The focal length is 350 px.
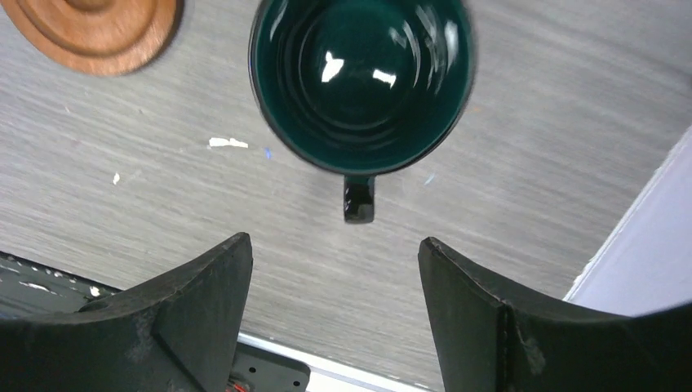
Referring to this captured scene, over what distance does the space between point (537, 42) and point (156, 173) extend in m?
0.269

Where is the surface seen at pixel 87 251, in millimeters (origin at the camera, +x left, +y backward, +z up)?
(203, -279, -41)

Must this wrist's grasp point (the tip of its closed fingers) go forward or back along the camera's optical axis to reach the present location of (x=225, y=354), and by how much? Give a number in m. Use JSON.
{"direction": "back", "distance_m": 0.033}

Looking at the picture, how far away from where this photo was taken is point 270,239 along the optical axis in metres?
0.270

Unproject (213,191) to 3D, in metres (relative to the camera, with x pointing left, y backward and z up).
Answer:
(0.094, -0.257, 0.006)

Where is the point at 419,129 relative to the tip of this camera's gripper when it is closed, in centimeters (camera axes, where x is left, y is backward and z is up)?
(-3.9, -1.5, 5.1)

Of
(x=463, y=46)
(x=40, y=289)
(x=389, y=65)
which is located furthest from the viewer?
(x=40, y=289)

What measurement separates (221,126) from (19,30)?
0.426 feet

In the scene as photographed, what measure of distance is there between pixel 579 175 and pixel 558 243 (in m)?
0.054

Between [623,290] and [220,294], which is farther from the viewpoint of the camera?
[623,290]

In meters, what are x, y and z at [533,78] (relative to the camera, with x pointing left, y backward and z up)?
(-0.122, -0.223, 0.077)

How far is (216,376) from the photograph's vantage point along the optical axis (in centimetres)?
10.9

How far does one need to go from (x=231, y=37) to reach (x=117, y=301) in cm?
19.0

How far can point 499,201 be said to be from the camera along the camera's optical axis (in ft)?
0.832

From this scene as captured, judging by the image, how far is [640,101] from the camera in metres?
0.226

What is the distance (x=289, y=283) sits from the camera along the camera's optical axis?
284mm

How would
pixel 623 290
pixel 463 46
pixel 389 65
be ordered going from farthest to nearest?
pixel 623 290
pixel 389 65
pixel 463 46

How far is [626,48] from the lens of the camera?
0.706ft

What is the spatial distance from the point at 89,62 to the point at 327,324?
0.832 ft

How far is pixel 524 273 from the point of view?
0.274 m

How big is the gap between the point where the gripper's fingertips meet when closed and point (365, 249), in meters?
0.125

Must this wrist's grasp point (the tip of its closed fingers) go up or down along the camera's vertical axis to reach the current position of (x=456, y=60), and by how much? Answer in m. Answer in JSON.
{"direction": "up", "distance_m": 0.074}

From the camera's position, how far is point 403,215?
260 mm

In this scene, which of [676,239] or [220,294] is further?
[676,239]

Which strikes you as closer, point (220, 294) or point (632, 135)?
point (220, 294)

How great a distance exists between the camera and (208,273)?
10.2cm

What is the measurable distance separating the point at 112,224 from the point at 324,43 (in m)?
0.210
